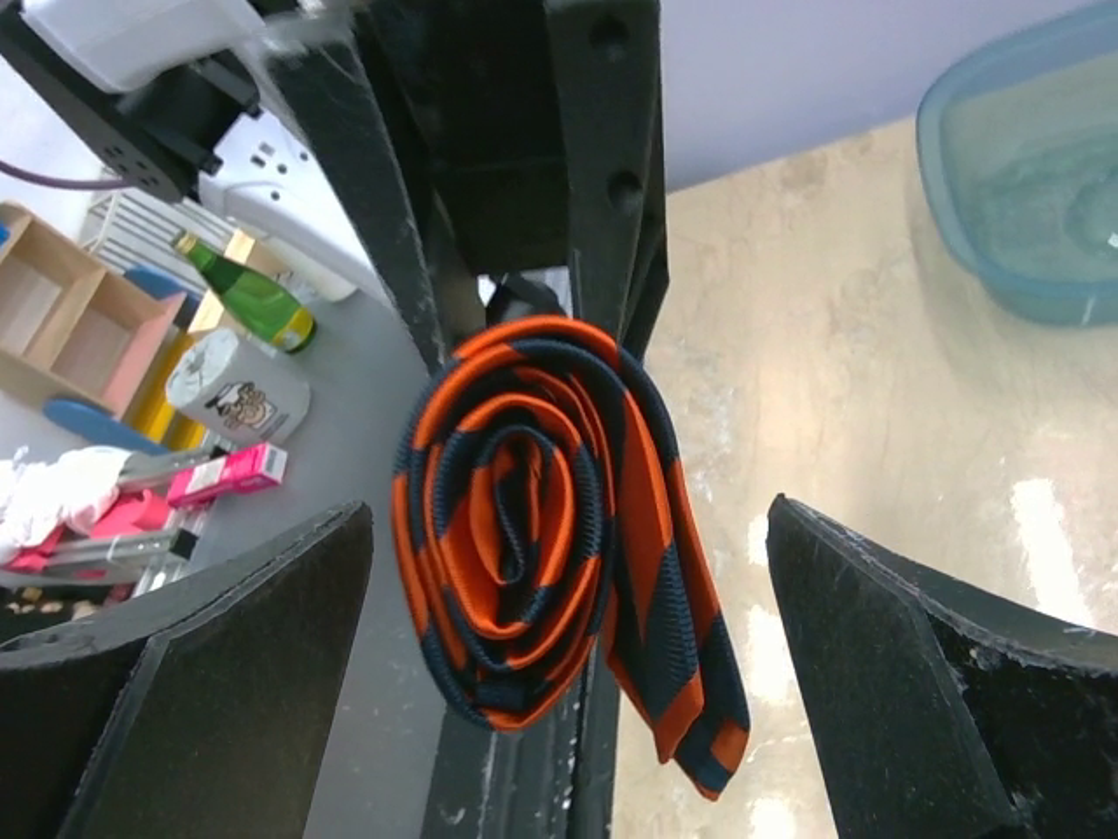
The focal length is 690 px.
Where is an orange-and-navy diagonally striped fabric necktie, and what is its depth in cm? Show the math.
Position in the image: (545, 532)
Edge pixels: (413, 614), (698, 536)
Size in pixels = √((698 − 413)² + (614 − 536)²) = 295 px
Actual size ≈ 6.3 cm
Distance = focal length × actual size ÷ size in pixels = 690 × 6.3 ÷ 295 = 14.7 cm
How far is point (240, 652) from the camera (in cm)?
9.0
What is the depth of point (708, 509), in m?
0.504
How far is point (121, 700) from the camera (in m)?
0.067
